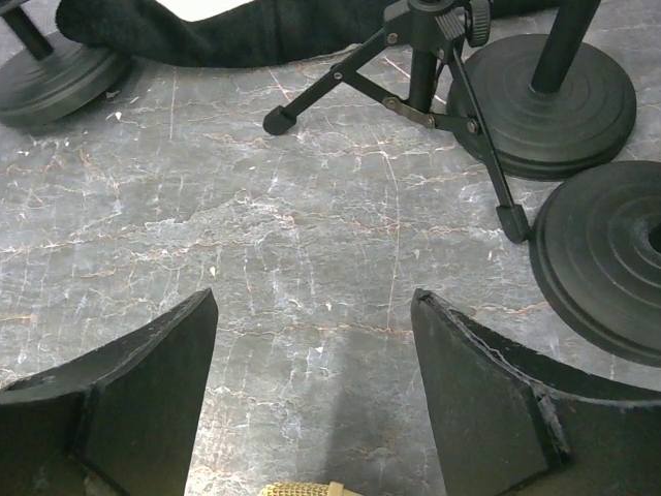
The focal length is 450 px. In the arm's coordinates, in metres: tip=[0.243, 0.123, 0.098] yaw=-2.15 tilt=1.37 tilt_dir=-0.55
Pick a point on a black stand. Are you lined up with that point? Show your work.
Black stand: pixel (643, 243)
Spot straight below the gripper: (338, 363)
Error right in the image ≈ 0.152 m
Error up in the image ≈ 0.048 m
Image right, in the arm's axes = (cos(yaw), sin(yaw)) = (cos(-2.15), sin(-2.15)) = (-0.547, -0.837)
Image up, in the arm's axes = (-sin(yaw), cos(yaw)) = (0.837, -0.547)
Move = error right × image right + error up × image up = 0.152 × (-0.547, -0.837) + 0.048 × (0.837, -0.547) = (-0.043, -0.153) m
Target = tip + move = (0.243, 0.123) + (-0.043, -0.153) = (0.200, -0.030) m
Distance to move = √((-0.043)² + (-0.153)²) = 0.159 m
Lined up (within 0.02 m)? 0.159 ≥ 0.02, so no
